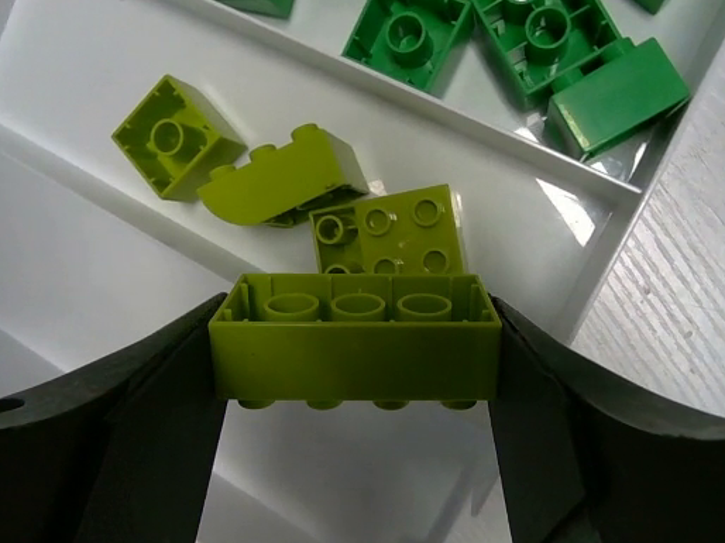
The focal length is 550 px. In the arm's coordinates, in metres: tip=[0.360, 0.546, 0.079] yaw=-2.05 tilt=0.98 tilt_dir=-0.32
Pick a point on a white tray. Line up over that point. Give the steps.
White tray: pixel (62, 261)
Where the gripper would land: (360, 309)
Gap right in the picture: about -0.144 m
Gap up in the picture: about 0.015 m
Picture right, in the arm's axes = (cos(yaw), sin(yaw)) = (cos(-2.05), sin(-2.05)) = (-0.461, -0.887)
Picture up, in the arm's axes = (-sin(yaw), cos(yaw)) = (0.887, -0.461)
Move = gap right * picture right + gap up * picture up = -0.144 * (-0.461, -0.887) + 0.015 * (0.887, -0.461) = (0.080, 0.121) m
Goal = tip + move = (0.360, 0.546) + (0.080, 0.121) = (0.440, 0.667) m
Distance to move = sqrt(0.080^2 + 0.121^2) = 0.145 m
Lined up before the move (within 0.02 m)? 0.145 >= 0.02, so no
